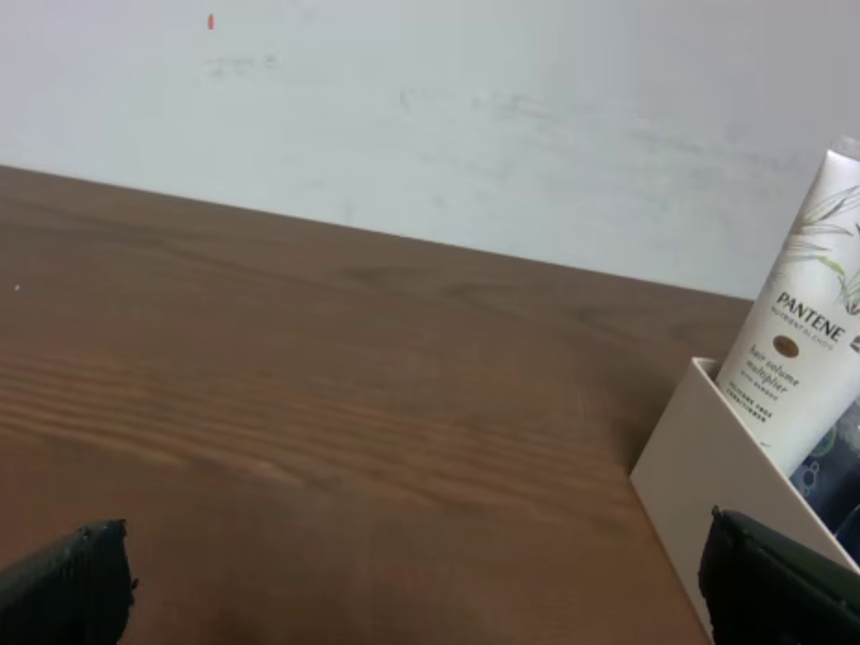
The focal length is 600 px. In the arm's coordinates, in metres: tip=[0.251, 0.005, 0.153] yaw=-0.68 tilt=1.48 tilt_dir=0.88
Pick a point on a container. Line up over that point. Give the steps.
Container: pixel (697, 462)
Spot straight below the gripper: below the image
Gap right in the image ≈ 0.172 m
Gap up in the image ≈ 0.163 m
Image right, in the arm's axes = (cos(yaw), sin(yaw)) = (cos(-0.68), sin(-0.68)) = (0.778, -0.629)
Image up, in the arm's axes = (-sin(yaw), cos(yaw)) = (0.629, 0.778)
Move = gap right × image right + gap up × image up = 0.172 × (0.778, -0.629) + 0.163 × (0.629, 0.778) = (0.236, 0.019) m
Target = tip + move = (0.251, 0.005) + (0.236, 0.019) = (0.487, 0.024) m
Distance to move = √(0.236² + 0.019²) = 0.237 m
Lined up already (within 0.02 m)? 0.237 ≥ 0.02, so no
